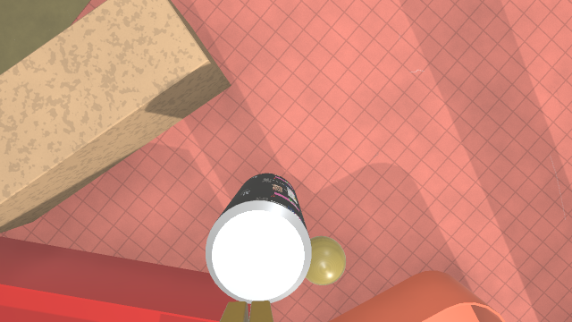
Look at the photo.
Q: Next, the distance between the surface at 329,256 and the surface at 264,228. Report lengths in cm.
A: around 12 centimetres
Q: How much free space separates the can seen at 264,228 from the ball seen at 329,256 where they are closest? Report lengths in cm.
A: around 2 centimetres
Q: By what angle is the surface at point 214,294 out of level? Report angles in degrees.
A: around 90 degrees
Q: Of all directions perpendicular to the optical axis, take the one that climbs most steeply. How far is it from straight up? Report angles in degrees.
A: around 86 degrees
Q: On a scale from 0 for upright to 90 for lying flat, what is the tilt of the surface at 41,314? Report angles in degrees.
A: around 90 degrees
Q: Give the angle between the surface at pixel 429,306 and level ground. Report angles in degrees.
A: around 90 degrees
